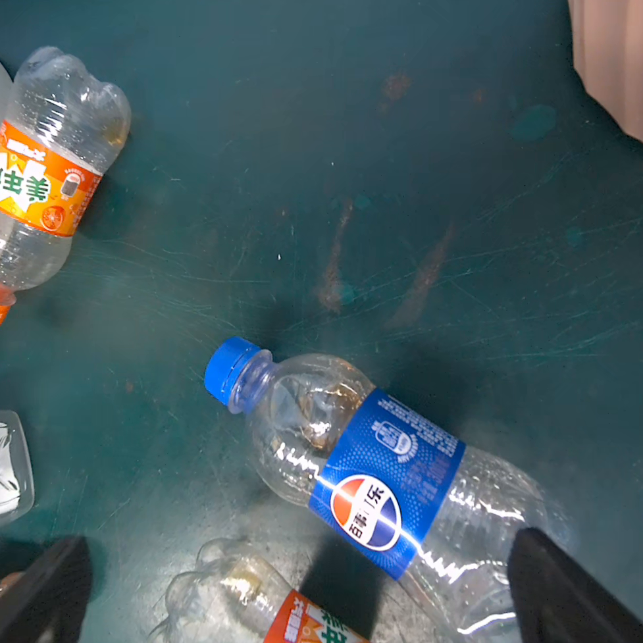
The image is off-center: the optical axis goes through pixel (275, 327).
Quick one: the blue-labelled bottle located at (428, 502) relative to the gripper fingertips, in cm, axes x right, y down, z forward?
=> 5.2, 1.5, 6.2
